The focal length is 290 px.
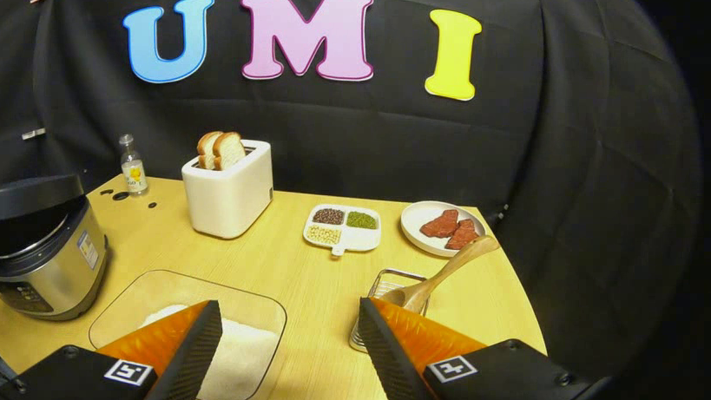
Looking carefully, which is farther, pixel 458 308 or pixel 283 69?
pixel 283 69

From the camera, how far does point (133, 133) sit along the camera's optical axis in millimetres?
649

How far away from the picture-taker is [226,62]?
60.8 centimetres

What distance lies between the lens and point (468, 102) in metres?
0.737

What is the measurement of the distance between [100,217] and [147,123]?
37.6 centimetres

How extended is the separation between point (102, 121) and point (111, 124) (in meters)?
0.045

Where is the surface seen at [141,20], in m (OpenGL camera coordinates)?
(-0.599, 0.621, -0.472)

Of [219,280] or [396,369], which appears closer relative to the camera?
[396,369]

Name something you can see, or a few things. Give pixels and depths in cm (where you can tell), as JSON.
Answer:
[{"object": "cooker", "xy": [44, 258]}, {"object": "rice dish", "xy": [244, 358], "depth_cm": 27.3}, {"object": "spoon", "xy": [439, 275], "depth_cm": 31.4}, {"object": "holder", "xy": [379, 292]}]

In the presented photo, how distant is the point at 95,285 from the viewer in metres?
0.271

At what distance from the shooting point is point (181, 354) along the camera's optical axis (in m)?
0.076

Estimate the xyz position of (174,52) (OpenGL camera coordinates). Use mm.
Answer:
(-486, 481, -559)

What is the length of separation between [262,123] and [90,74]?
65.7 centimetres

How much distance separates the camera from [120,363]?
0.170ft

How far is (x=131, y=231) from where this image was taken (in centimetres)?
45.8

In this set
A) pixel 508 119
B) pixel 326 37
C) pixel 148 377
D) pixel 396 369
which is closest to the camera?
pixel 148 377

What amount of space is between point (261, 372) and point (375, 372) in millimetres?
141

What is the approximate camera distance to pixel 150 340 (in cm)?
7.9
